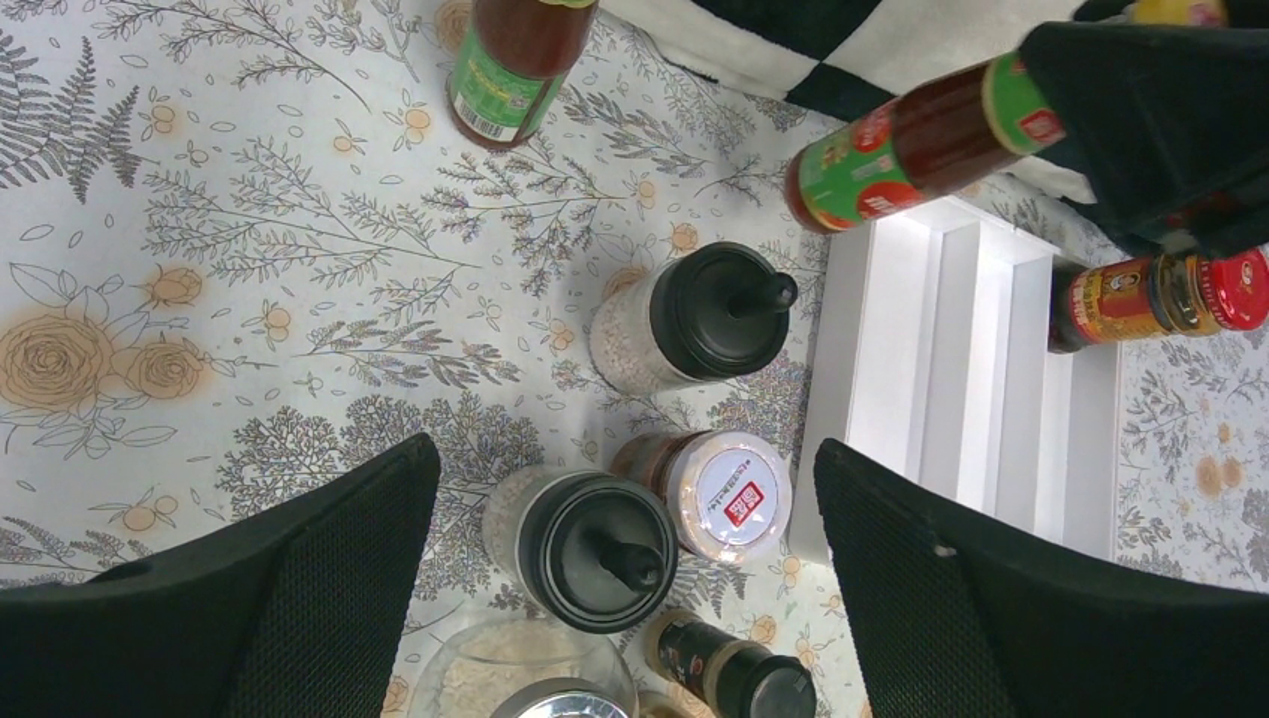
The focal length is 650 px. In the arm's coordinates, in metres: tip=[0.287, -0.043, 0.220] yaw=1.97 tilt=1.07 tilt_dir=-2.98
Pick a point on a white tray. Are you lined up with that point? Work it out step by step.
White tray: pixel (945, 392)
Spot straight below the gripper: (474, 456)
Offset right in the image ≈ 0.332 m
Offset up in the image ≈ 0.047 m
Image right, in the arm's axes = (cos(yaw), sin(yaw)) = (cos(1.97), sin(1.97)) = (-0.389, 0.921)
Image up, in the arm's axes = (-sin(yaw), cos(yaw)) = (-0.921, -0.389)
Move = offset right * image right + offset up * image up = 0.332 * (-0.389, 0.921) + 0.047 * (-0.921, -0.389) = (-0.172, 0.287) m
Goal = tip + move = (0.287, -0.043) + (-0.172, 0.287) = (0.115, 0.244) m
Distance to move = sqrt((-0.172)^2 + 0.287^2) = 0.335 m
Lined up (within 0.02 m)? 0.335 >= 0.02, so no
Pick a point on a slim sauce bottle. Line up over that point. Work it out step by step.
Slim sauce bottle: pixel (526, 33)
Spot straight below the gripper: (474, 456)
Offset right in the image ≈ -0.004 m
Offset up in the image ≈ 0.173 m
Image right, in the arm's axes = (cos(yaw), sin(yaw)) = (cos(1.97), sin(1.97)) = (-0.389, 0.921)
Image up, in the arm's axes = (-sin(yaw), cos(yaw)) = (-0.921, -0.389)
Move = offset right * image right + offset up * image up = -0.004 * (-0.389, 0.921) + 0.173 * (-0.921, -0.389) = (-0.158, -0.071) m
Goal = tip + move = (0.287, -0.043) + (-0.158, -0.071) = (0.129, -0.114) m
Distance to move = sqrt((-0.158)^2 + (-0.071)^2) = 0.173 m
Lined up before the move (within 0.02 m)? 0.173 >= 0.02, so no
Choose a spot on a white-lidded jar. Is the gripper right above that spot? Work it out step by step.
White-lidded jar: pixel (716, 471)
Spot straight below the gripper: (474, 456)
Offset right in the image ≈ 0.092 m
Offset up in the image ≈ -0.007 m
Image right, in the arm's axes = (cos(yaw), sin(yaw)) = (cos(1.97), sin(1.97)) = (-0.389, 0.921)
Image up, in the arm's axes = (-sin(yaw), cos(yaw)) = (-0.921, -0.389)
Move = offset right * image right + offset up * image up = 0.092 * (-0.389, 0.921) + (-0.007) * (-0.921, -0.389) = (-0.029, 0.087) m
Goal = tip + move = (0.287, -0.043) + (-0.029, 0.087) = (0.258, 0.044) m
Distance to move = sqrt((-0.029)^2 + 0.087^2) = 0.092 m
Lined up (within 0.02 m)? 0.092 >= 0.02, so no
